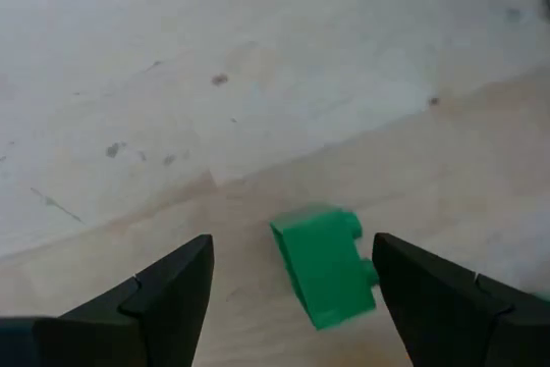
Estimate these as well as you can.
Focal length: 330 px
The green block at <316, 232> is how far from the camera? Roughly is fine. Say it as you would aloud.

Four inches

